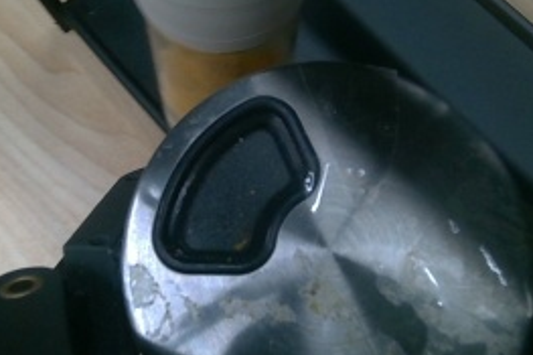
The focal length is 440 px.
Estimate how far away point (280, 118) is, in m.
0.072
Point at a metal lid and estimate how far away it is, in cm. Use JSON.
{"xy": [333, 254], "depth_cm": 6.7}
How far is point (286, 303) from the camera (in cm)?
6.6
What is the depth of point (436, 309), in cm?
6.4
